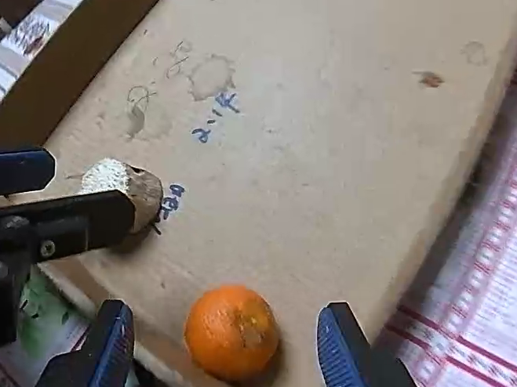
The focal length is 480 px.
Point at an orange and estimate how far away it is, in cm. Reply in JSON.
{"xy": [231, 327], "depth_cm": 15.5}
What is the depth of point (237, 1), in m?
0.257
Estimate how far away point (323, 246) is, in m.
0.185
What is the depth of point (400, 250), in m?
0.175
